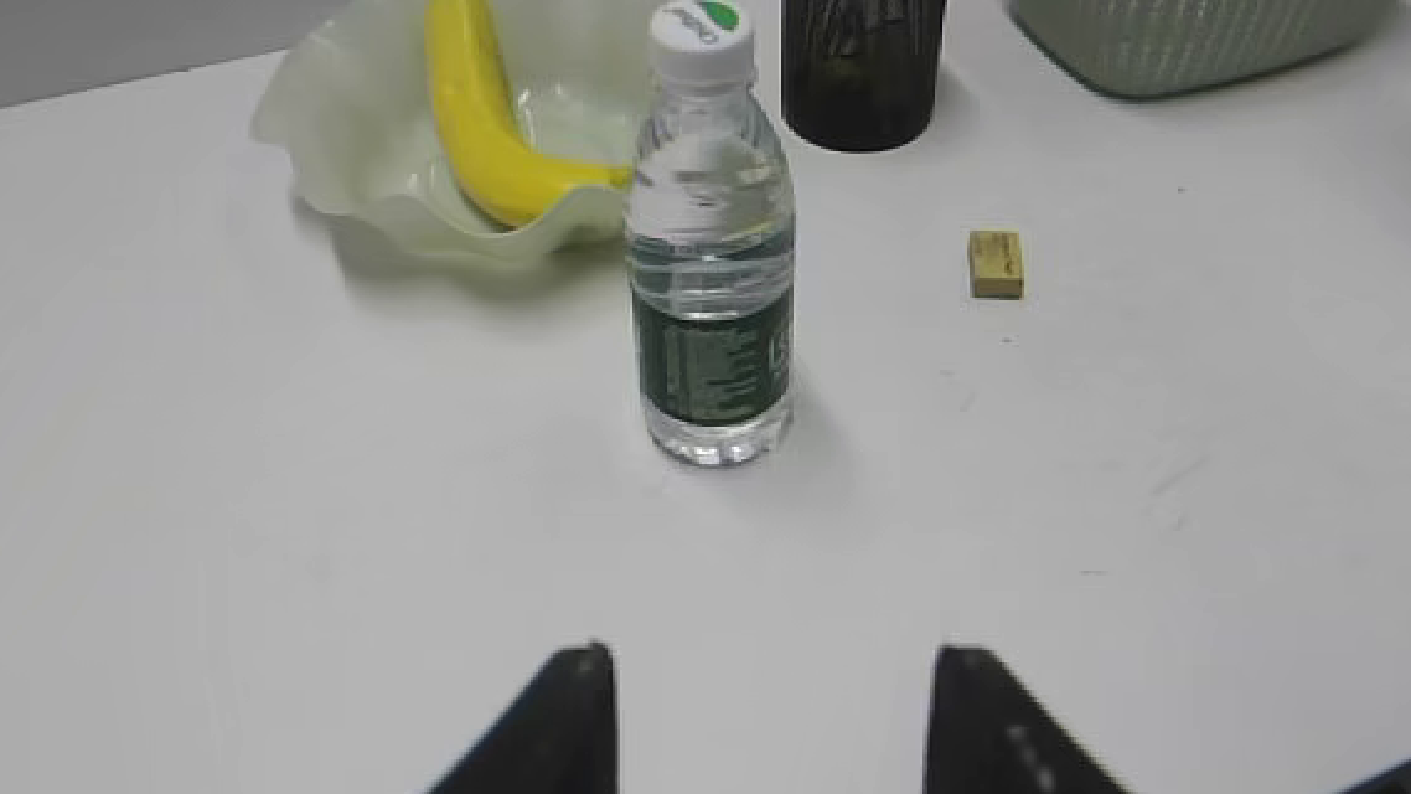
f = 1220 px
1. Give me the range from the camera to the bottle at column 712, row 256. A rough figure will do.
around 38 cm
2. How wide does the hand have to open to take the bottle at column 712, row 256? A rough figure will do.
around 5 cm
